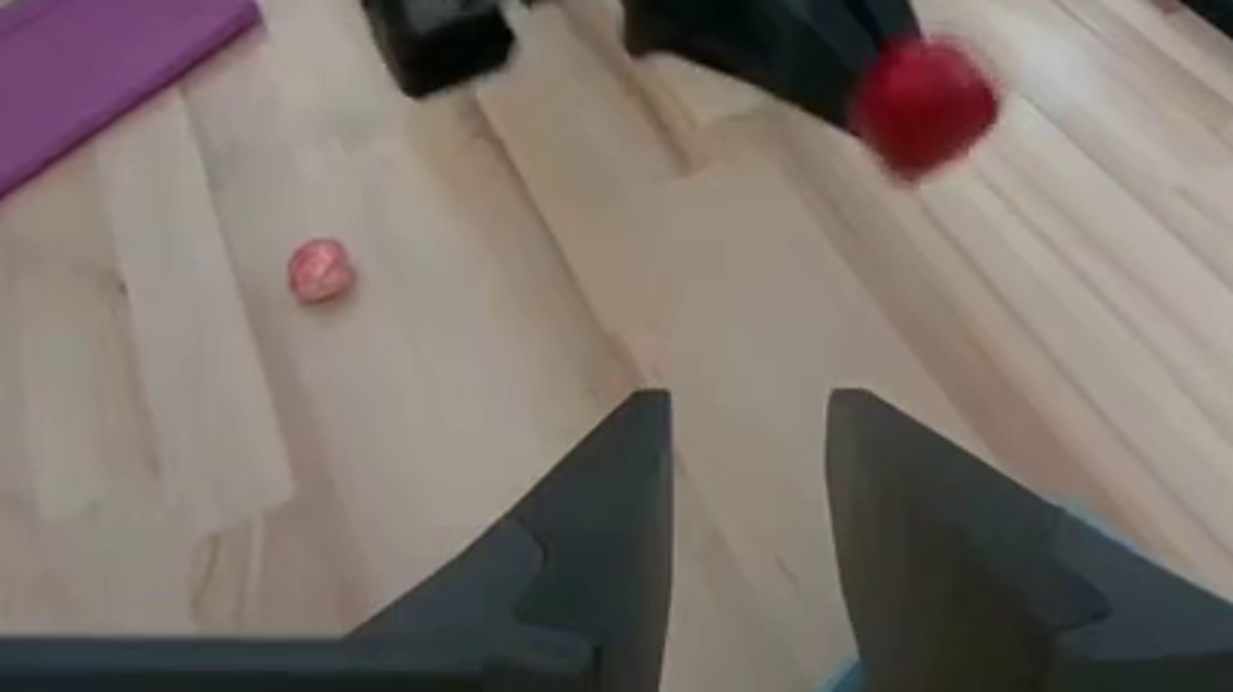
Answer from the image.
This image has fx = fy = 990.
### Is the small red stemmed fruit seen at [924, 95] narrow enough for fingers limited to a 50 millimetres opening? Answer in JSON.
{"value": true}

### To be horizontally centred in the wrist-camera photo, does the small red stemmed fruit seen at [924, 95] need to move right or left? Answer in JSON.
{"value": "left"}

